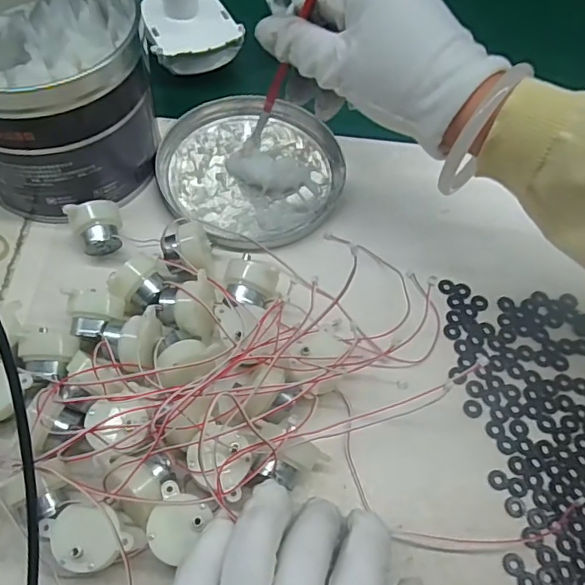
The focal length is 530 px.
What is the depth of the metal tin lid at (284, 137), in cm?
37.7
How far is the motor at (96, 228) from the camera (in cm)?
33.7
